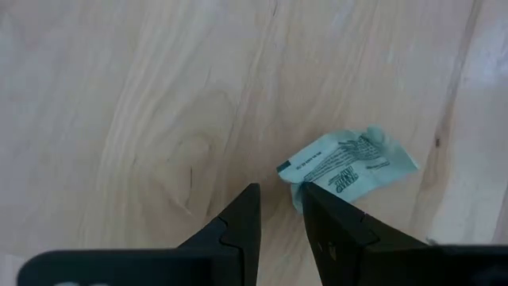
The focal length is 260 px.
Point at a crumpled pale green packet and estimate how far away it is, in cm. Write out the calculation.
Position in the image: (348, 162)
Opposite edges: (291, 190), (395, 140)
Apparent size = sqrt((395 - 291)**2 + (190 - 140)**2) = 115 px
True size ~ 5.1 cm
Depth = focal length * true size / apparent size = 260 * 5.1 / 115 = 11.5 cm
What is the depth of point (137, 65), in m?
0.104
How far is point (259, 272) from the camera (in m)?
0.114
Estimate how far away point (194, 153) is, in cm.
10.8
